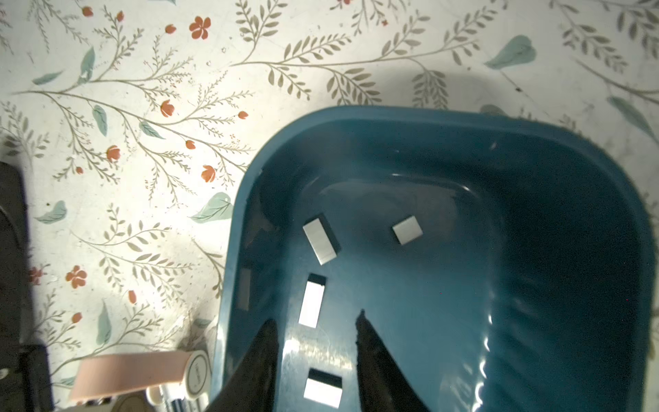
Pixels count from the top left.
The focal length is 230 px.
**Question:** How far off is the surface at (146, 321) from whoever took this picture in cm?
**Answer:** Roughly 17.4cm

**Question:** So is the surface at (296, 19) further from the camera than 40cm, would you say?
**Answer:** No

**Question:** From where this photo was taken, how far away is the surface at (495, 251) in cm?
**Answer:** Roughly 14.6cm

